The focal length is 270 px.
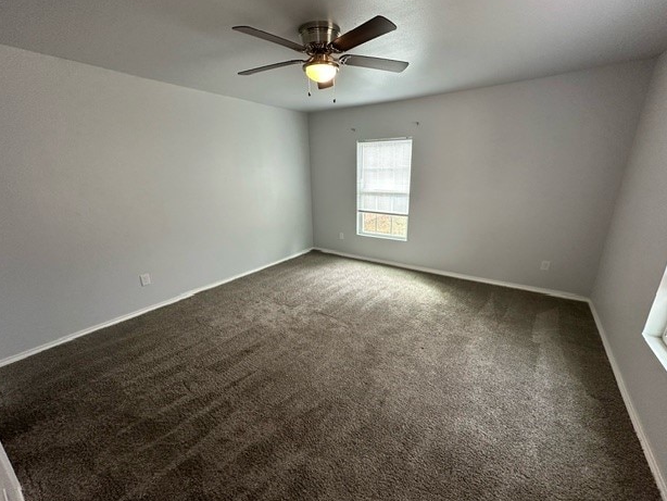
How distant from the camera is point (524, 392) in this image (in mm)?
1860

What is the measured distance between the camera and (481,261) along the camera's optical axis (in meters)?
3.65

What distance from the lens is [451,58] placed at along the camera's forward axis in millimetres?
2302

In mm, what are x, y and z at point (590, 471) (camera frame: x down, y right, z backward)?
(1111, 1295, -1357)

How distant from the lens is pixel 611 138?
264cm

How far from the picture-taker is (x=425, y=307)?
3.05 meters

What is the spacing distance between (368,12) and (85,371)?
128 inches

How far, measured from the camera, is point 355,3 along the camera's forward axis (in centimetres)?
155

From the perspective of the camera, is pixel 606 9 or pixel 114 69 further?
pixel 114 69

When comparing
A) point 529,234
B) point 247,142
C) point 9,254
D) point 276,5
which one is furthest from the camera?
point 247,142

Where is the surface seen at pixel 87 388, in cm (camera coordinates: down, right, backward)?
(100, -178, -199)

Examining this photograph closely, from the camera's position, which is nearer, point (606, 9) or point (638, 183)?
point (606, 9)

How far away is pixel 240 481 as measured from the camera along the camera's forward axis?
136 cm

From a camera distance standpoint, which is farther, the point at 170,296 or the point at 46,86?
the point at 170,296

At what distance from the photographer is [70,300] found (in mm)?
2559

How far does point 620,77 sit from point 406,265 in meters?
3.00

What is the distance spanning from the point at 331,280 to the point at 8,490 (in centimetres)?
307

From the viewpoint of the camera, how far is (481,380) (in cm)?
198

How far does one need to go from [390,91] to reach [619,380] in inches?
135

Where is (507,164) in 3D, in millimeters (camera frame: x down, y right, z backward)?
(-1019, 2075, -3225)

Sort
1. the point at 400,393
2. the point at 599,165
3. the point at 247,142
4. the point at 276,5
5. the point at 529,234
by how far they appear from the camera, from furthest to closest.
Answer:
the point at 247,142 → the point at 529,234 → the point at 599,165 → the point at 400,393 → the point at 276,5

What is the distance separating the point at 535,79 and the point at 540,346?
2729mm

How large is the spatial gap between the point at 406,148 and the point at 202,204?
2.90 m
